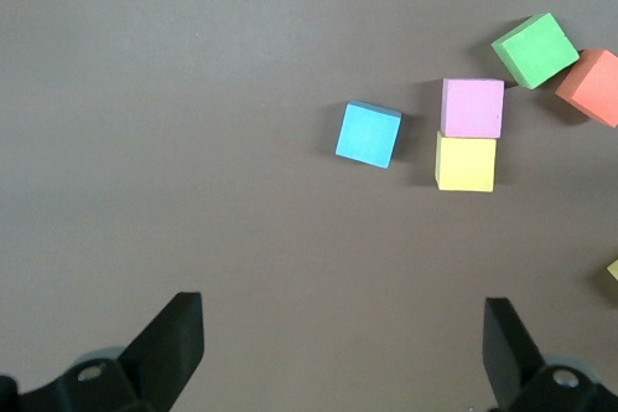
If the yellow block @ [465, 160] and the light-blue cube @ [368, 132] were both pushed rightward across the camera's view, which of the light-blue cube @ [368, 132] or the yellow block @ [465, 160] would be in the lead?

The yellow block

If the light-blue cube @ [368, 132] were exchanged with the yellow block @ [465, 160], would the light-blue cube @ [368, 132] have to travel rightward in the camera's view?

Yes

